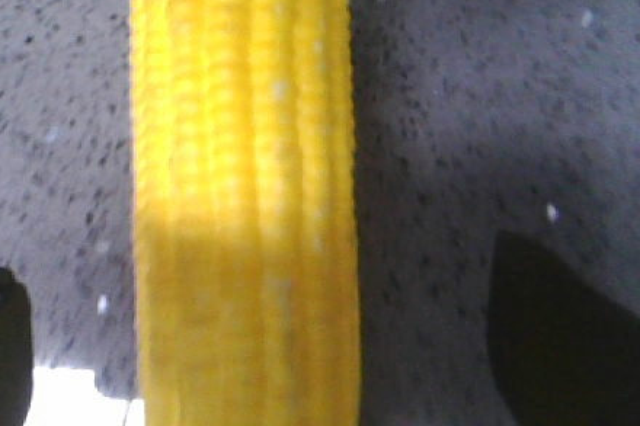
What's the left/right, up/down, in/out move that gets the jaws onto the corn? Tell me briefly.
Travel 0.2 inches to the left, 0.1 inches up and 0.9 inches forward.

